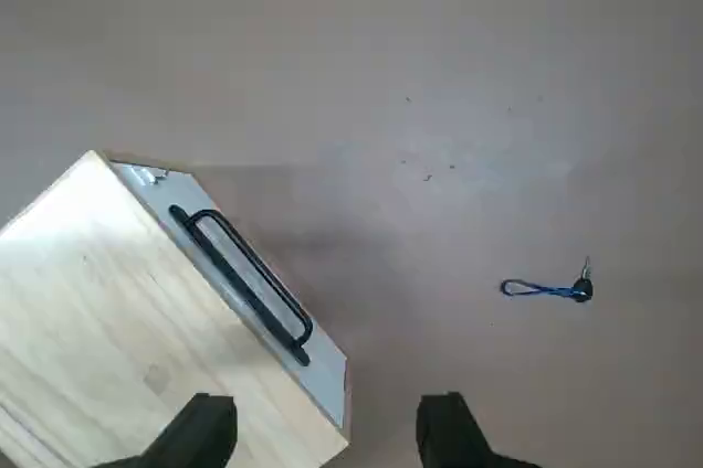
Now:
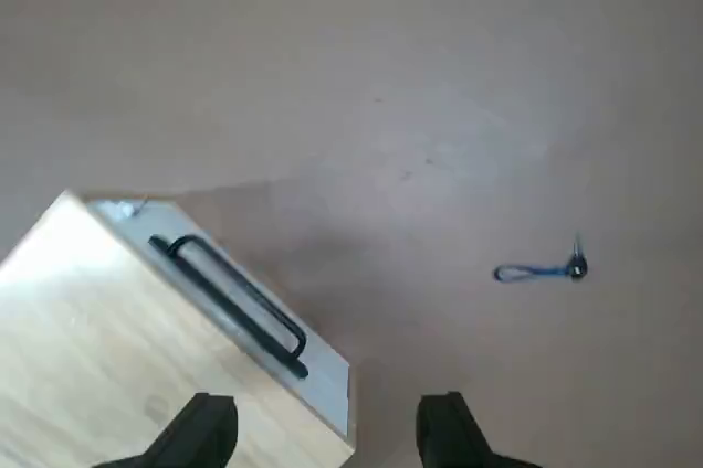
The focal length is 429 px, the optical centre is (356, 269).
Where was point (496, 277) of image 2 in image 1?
[503, 290]
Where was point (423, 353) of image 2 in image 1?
[421, 356]
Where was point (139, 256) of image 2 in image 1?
[158, 224]
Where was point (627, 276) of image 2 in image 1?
[629, 304]
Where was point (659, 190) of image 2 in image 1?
[671, 224]
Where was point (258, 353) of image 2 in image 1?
[264, 335]
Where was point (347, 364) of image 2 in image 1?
[345, 358]
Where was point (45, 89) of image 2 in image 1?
[76, 46]
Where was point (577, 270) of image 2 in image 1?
[583, 295]
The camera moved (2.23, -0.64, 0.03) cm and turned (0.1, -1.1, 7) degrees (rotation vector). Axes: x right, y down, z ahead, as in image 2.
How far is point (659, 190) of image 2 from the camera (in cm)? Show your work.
Match in image 1: (671, 224)
Lens distortion: small
Without the rotation = (671, 224) rotated by (-0.1, 1.1, -7) degrees = (676, 185)
Parallax in x = 676 - 659 = 17 px
Pixels from centre = 676 - 356 = 320 px
Depth = (focal length * move right - pixels from centre * move ahead) / parallax = (429 * 2.23 - 320 * 0.03) / 17 = (956.67 - 9.6) / 17 = 947.07 / 17 = 55.7 cm
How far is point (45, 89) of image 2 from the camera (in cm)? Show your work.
Match in image 1: (76, 46)
Lens distortion: small
Without the rotation = (76, 46) rotated by (-0.1, 1.1, -7) degrees = (63, 85)
Parallax in x = 63 - 45 = 18 px
Pixels from centre = 63 - 356 = -293 px
Depth = (focal length * move right - pixels from centre * move ahead) / parallax = (429 * 2.23 - (-293) * 0.03) / 18 = (956.67 - (-8.79)) / 18 = 965.46 / 18 = 53.6 cm
